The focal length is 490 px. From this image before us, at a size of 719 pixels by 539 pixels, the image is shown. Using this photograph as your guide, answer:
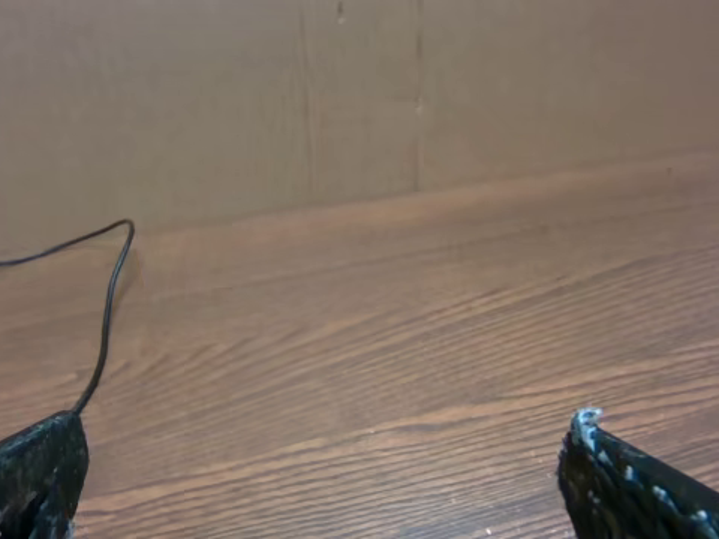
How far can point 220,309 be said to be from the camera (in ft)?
1.422

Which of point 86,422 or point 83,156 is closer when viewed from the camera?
point 86,422

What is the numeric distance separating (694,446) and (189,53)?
0.557m

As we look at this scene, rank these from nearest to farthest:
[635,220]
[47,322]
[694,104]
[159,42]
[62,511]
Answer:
[62,511] → [47,322] → [159,42] → [635,220] → [694,104]

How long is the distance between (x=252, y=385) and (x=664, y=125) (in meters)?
0.744

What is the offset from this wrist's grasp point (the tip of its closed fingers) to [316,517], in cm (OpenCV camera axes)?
(-1.6, 10.0, 16.6)

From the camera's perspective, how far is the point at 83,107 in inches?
19.84

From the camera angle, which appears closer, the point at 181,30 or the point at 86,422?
the point at 86,422

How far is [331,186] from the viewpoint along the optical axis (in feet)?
2.084

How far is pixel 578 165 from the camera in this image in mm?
742

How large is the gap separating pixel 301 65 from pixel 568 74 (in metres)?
0.367

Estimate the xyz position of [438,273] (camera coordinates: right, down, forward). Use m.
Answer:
(0.076, 0.004, 0.481)

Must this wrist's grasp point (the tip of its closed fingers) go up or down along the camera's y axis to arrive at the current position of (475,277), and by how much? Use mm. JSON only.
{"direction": "up", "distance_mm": 26}

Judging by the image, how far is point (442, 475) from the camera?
0.283 m

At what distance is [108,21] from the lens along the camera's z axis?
47.9 centimetres

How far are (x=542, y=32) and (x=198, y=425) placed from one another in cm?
61.9

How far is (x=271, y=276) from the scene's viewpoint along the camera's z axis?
0.482m

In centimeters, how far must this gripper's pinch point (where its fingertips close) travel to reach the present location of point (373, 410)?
24.1

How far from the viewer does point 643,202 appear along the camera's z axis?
0.619m

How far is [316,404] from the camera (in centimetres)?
33.2

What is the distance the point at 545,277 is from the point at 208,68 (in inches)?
16.39

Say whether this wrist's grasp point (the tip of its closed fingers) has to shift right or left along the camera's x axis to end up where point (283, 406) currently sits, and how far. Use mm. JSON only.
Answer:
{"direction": "left", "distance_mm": 45}

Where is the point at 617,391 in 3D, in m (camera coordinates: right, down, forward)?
(0.175, 0.083, 0.340)

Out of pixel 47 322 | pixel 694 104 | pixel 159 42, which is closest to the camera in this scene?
pixel 47 322

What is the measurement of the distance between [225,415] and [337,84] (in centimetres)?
41.5

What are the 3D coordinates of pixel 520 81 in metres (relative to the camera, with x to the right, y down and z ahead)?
(0.212, -0.248, 0.655)

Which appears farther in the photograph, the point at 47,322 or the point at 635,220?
the point at 635,220
